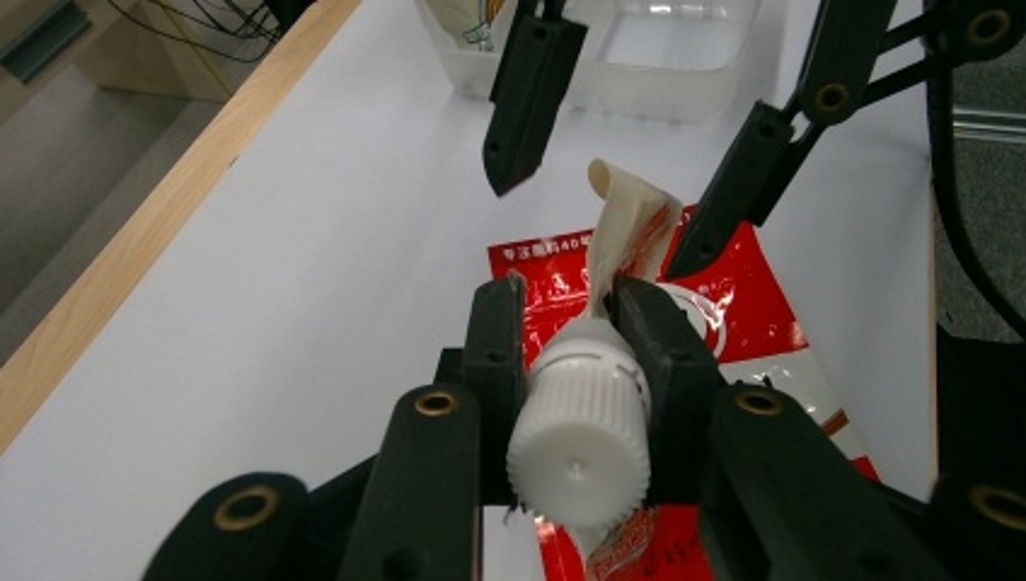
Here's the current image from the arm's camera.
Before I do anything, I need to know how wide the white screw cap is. 1.8 cm
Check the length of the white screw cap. 3.4 cm
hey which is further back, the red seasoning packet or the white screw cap the red seasoning packet
